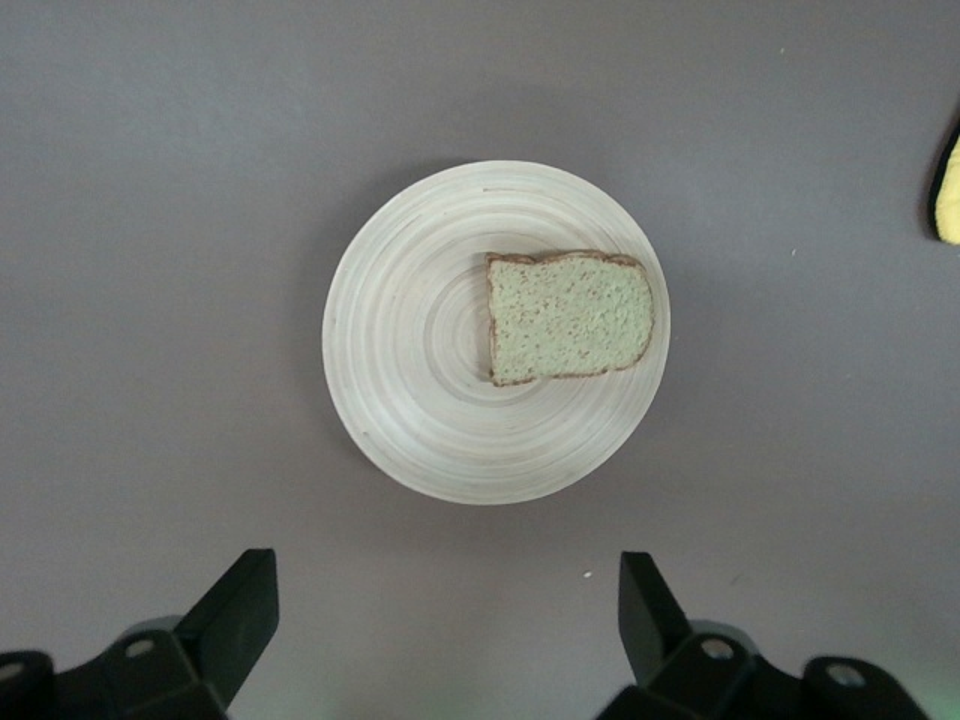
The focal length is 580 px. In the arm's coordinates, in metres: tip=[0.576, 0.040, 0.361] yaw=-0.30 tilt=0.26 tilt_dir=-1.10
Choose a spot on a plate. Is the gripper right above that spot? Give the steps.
Plate: pixel (417, 401)
Where the gripper would land: (396, 330)
Error right in the picture ≈ 0.015 m
Error up in the picture ≈ -0.065 m
Picture right, in the arm's axes = (cos(yaw), sin(yaw)) = (cos(-0.30), sin(-0.30)) = (0.955, -0.296)
Picture up, in the arm's axes = (-sin(yaw), cos(yaw)) = (0.296, 0.955)
Move = error right · picture right + error up · picture up = 0.015 · (0.955, -0.296) + (-0.065) · (0.296, 0.955) = (-0.005, -0.067) m
Goal = tip + move = (0.576, 0.040) + (-0.005, -0.067) = (0.571, -0.027) m
Length of the move = √((-0.005)² + (-0.067)²) = 0.067 m
Lined up (within 0.02 m)? 0.067 ≥ 0.02, so no
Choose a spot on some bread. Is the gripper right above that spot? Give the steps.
Bread: pixel (572, 314)
Where the gripper would land: (396, 330)
Error right in the picture ≈ 0.150 m
Error up in the picture ≈ 0.010 m
Picture right, in the arm's axes = (cos(yaw), sin(yaw)) = (cos(-0.30), sin(-0.30)) = (0.955, -0.296)
Picture up, in the arm's axes = (-sin(yaw), cos(yaw)) = (0.296, 0.955)
Move = error right · picture right + error up · picture up = 0.150 · (0.955, -0.296) + 0.010 · (0.296, 0.955) = (0.146, -0.035) m
Goal = tip + move = (0.576, 0.040) + (0.146, -0.035) = (0.722, 0.005) m
Length of the move = √(0.146² + (-0.035)²) = 0.150 m
Lined up (within 0.02 m)? 0.150 ≥ 0.02, so no
